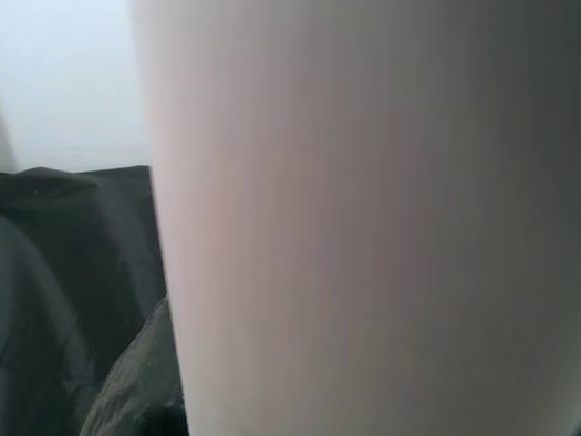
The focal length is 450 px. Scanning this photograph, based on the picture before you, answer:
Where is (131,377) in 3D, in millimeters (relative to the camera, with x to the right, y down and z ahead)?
(-23, 23, 62)

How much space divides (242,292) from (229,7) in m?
0.030

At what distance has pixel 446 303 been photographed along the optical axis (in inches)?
1.98

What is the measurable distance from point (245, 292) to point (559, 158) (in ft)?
0.117

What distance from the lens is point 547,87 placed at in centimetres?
4.3

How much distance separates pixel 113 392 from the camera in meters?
0.062

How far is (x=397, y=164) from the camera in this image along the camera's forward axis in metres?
0.045

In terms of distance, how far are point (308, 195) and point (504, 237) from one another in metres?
0.021

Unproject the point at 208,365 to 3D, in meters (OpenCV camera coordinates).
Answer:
(-0.011, 0.019, 0.058)

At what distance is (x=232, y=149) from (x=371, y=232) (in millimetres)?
17

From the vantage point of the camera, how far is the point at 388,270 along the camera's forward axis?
0.048 metres

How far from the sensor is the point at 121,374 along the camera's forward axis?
6.4 centimetres

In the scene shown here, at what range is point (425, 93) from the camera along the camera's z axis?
1.69 inches

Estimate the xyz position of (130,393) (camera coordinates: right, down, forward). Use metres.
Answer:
(-0.022, 0.024, 0.061)

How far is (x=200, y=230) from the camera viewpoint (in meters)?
0.053

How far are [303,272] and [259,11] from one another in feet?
0.088

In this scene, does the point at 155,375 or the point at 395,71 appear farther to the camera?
the point at 155,375

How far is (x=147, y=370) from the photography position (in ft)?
0.207

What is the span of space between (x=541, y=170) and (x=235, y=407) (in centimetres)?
4.6
